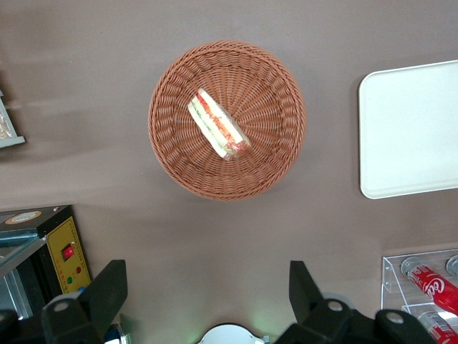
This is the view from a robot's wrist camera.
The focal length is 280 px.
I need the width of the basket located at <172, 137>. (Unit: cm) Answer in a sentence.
The real width of the basket located at <172, 137> is roughly 29.0 centimetres.

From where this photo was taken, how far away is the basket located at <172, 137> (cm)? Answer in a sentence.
The distance between the lens and the basket located at <172, 137> is 55.7 centimetres.

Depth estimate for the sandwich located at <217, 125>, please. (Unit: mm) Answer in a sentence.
The sandwich located at <217, 125> has a depth from the camera of 471 millimetres.

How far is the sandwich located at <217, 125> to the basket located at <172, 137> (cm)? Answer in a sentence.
The actual distance between the sandwich located at <217, 125> and the basket located at <172, 137> is close to 12.9 centimetres.

